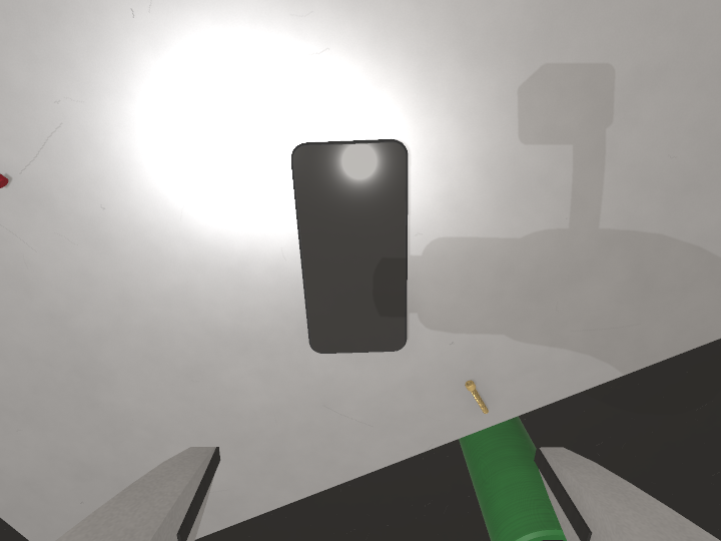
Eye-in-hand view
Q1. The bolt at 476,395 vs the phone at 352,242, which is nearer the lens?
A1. I'd say the phone.

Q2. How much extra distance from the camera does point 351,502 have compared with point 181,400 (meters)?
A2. Something like 1.177 m.

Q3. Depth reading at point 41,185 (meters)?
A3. Its depth is about 0.252 m.

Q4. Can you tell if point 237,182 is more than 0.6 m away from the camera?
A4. No

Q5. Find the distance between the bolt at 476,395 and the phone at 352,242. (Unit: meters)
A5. The distance is about 0.167 m.

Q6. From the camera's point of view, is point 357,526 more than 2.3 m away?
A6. No

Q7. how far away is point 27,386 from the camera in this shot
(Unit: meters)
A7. Around 0.311 m.

